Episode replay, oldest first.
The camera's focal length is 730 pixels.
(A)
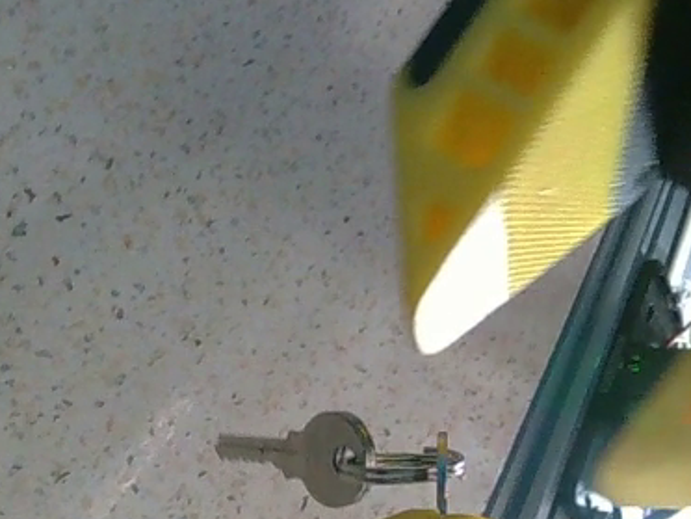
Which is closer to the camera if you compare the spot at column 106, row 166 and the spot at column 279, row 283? The spot at column 106, row 166.
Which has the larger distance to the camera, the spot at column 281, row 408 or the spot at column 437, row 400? The spot at column 437, row 400.
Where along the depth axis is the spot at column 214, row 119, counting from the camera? About 242 mm.
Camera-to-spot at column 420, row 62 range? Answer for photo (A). About 109 mm.
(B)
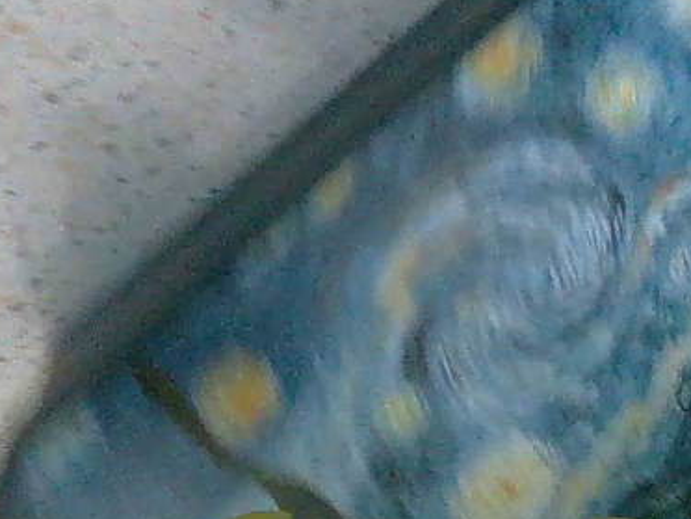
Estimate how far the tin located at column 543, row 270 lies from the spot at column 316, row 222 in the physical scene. About 41 mm.
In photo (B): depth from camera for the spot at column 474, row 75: About 119 mm.
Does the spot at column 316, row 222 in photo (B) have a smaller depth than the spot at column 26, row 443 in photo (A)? Yep.
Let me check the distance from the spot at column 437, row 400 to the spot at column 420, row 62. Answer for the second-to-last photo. About 226 mm.
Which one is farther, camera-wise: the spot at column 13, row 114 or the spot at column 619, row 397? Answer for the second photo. The spot at column 13, row 114.
